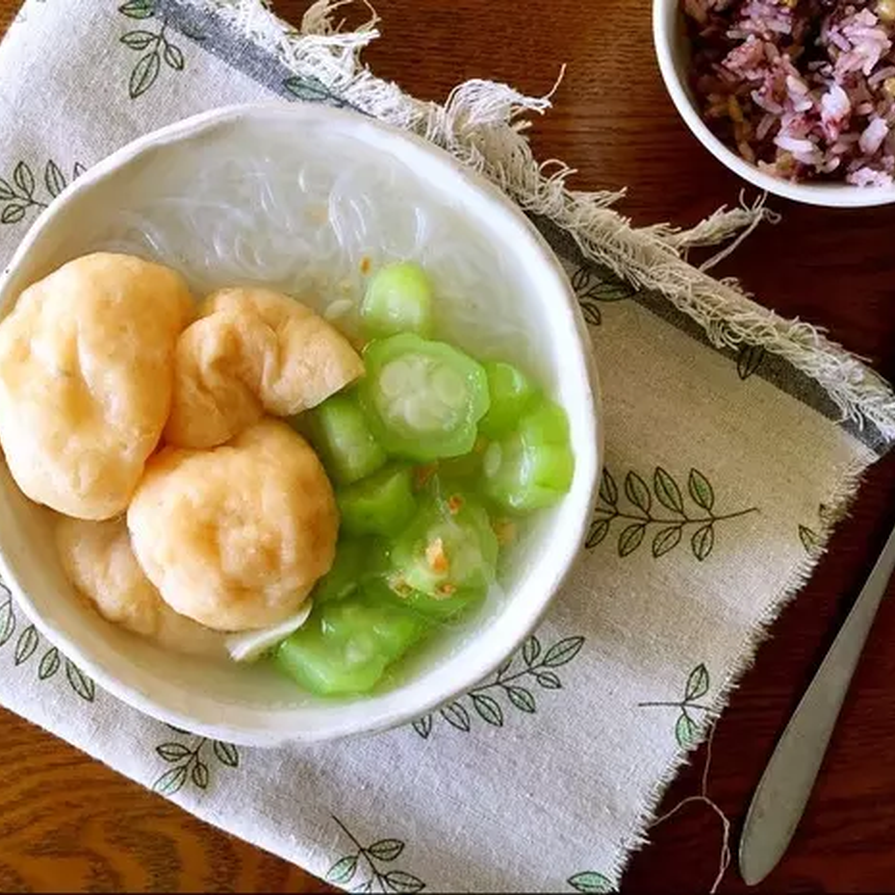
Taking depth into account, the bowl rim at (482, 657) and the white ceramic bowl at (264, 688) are 6.0cm apart.
